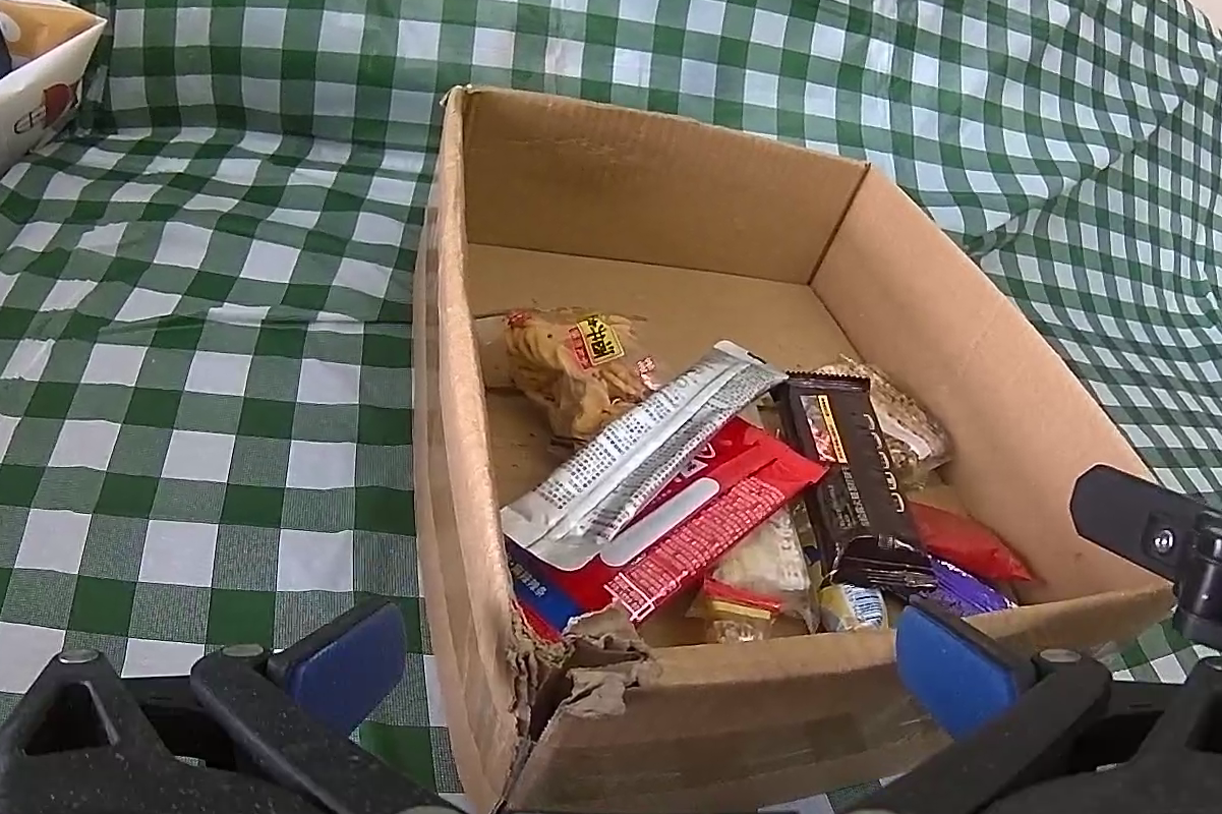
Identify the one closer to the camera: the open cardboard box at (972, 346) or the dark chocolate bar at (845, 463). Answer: The dark chocolate bar
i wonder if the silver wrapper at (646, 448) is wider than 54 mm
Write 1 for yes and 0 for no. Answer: 0
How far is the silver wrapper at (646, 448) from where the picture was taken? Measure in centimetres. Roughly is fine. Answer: Roughly 30 cm
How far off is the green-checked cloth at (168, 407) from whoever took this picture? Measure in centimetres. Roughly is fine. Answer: Roughly 33 cm
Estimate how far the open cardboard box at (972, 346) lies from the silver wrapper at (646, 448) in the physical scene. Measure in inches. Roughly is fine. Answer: Roughly 9 in
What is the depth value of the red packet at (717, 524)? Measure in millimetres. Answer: Roughly 293 mm
